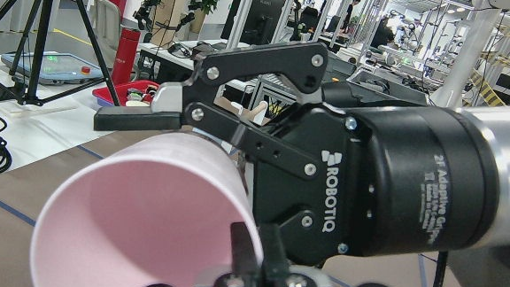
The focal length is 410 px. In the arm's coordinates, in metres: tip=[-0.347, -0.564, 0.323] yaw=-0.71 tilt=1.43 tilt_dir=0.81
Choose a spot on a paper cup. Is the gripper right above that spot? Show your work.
Paper cup: at (144, 216)
Spot straight below the gripper: below the picture
Gap right in the picture ≈ -0.049 m
Gap up in the picture ≈ 0.041 m
Picture right, in the arm's axes = (cos(yaw), sin(yaw)) = (cos(-0.71), sin(-0.71)) = (0.758, -0.652)
Picture up, in the arm's axes = (-sin(yaw), cos(yaw)) = (0.652, 0.758)
Move = gap right × picture right + gap up × picture up = -0.049 × (0.758, -0.652) + 0.041 × (0.652, 0.758) = (-0.010, 0.063) m
Goal = tip + move = (-0.347, -0.564) + (-0.010, 0.063) = (-0.357, -0.501) m
Length of the move = √((-0.010)² + 0.063²) = 0.064 m
Lined up (within 0.02 m)? 0.064 ≥ 0.02, so no
